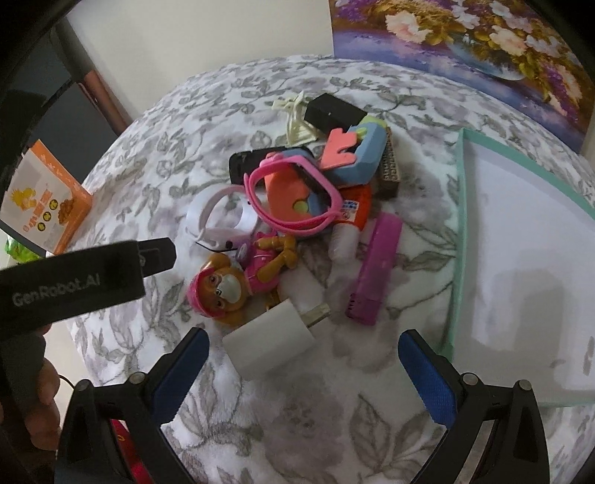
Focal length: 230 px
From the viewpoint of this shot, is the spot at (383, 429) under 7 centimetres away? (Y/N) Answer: N.
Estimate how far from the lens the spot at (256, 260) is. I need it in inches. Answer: That's 5.7 inches.
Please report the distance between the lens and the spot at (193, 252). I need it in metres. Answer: About 0.187 metres from the camera.
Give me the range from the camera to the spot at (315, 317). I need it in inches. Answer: 5.2 inches from the camera.
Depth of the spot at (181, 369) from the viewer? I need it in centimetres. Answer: Its depth is about 7.8 centimetres.
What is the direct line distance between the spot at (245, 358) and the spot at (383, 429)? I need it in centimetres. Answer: Roughly 9.7 centimetres.
